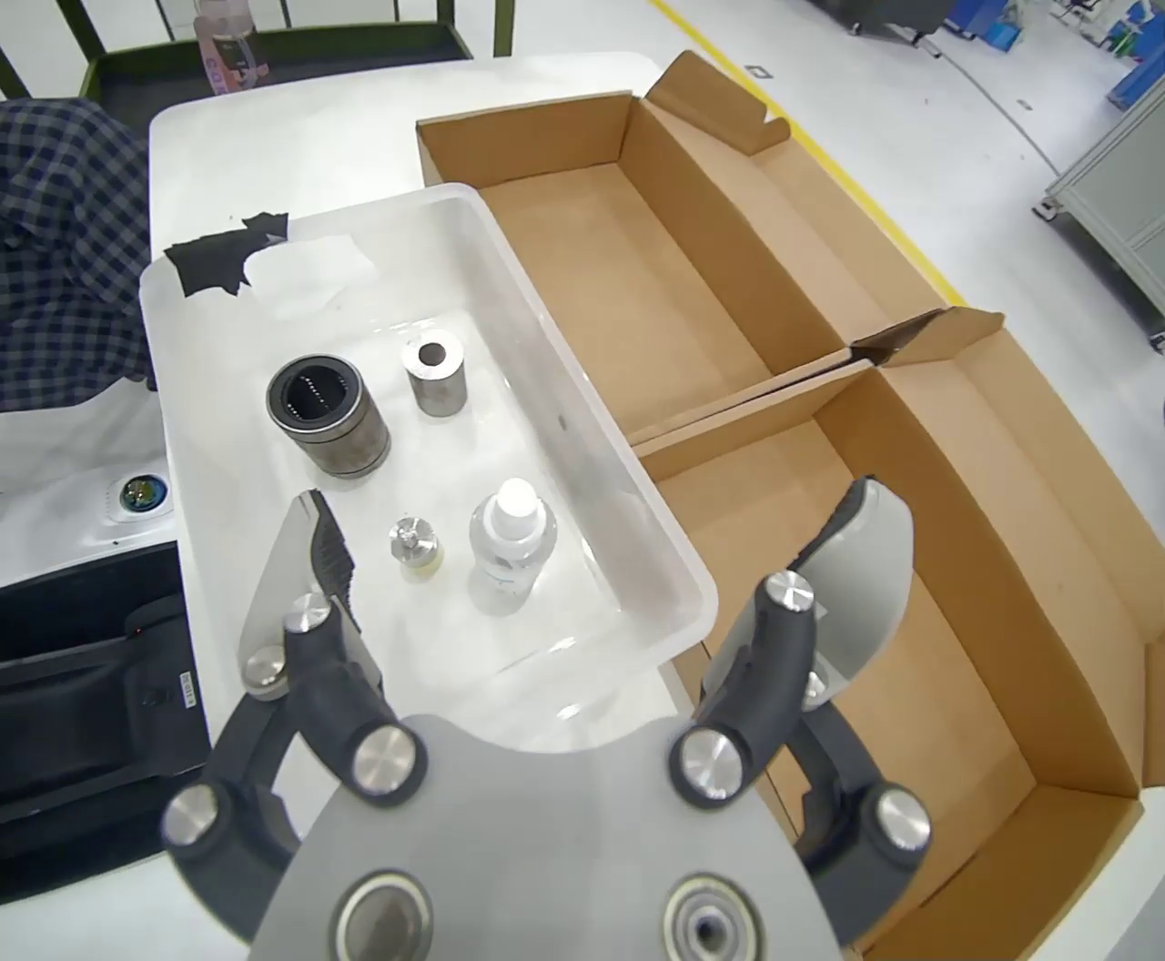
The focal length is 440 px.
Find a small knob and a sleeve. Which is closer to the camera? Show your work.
Small knob: at (414, 543), depth: about 23.2 cm
Sleeve: at (435, 377), depth: about 26.7 cm
Depths: 23.2 < 26.7
Closer to the camera: small knob
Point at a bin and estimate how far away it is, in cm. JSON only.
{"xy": [563, 401], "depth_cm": 24.9}
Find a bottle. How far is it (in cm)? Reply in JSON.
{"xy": [511, 546], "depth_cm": 17.4}
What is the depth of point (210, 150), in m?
0.39
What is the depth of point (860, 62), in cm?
210.7
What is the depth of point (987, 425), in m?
0.35
